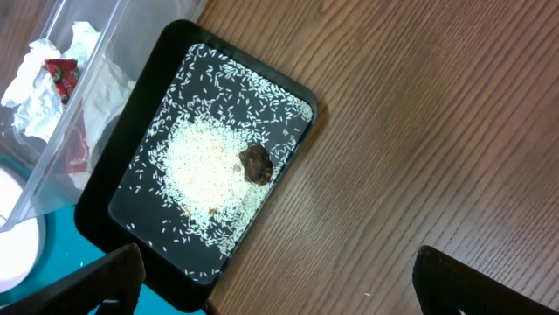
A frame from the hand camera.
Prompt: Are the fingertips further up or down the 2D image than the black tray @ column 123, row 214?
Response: down

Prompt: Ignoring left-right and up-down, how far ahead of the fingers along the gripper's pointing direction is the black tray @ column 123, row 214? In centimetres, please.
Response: 22.2 centimetres

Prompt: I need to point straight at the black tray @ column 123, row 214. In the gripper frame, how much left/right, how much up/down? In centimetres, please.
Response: 19.7 centimetres left, then 14.5 centimetres down

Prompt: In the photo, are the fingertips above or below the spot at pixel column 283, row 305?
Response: above

